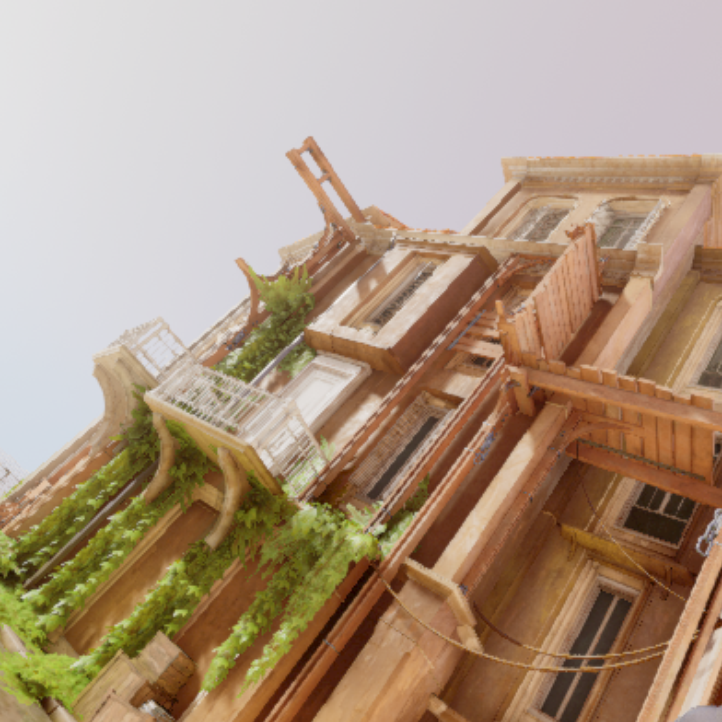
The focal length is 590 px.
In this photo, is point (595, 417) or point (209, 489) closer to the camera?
point (595, 417)

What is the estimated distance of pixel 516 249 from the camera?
14.5 metres

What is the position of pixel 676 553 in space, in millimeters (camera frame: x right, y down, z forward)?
(5328, 3252, 9689)

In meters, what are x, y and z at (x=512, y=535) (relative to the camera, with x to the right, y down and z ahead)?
(2.70, 3.09, 10.28)

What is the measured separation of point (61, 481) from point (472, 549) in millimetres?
11705

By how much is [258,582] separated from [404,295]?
26.3 feet

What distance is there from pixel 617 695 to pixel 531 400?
475 cm

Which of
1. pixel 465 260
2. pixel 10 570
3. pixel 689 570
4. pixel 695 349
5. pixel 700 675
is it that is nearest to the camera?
pixel 700 675

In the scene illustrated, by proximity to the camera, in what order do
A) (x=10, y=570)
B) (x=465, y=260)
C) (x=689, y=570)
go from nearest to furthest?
1. (x=689, y=570)
2. (x=10, y=570)
3. (x=465, y=260)

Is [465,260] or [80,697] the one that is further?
[465,260]

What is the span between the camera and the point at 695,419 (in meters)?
8.54

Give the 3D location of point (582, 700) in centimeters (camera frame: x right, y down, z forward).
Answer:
(343, 525, 888)

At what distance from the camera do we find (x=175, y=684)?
9.05 meters

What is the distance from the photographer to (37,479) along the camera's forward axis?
17.4 m

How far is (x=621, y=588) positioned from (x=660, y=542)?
1.11 meters

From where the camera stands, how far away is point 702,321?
43.7 ft

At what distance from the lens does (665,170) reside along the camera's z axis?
14746 millimetres

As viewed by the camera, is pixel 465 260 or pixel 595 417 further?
pixel 465 260

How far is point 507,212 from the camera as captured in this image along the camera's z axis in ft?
54.3

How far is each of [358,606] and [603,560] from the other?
14.4ft

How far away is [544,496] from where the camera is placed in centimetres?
1092

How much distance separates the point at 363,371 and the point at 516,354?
3.87 m

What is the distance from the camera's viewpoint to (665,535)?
33.9 ft
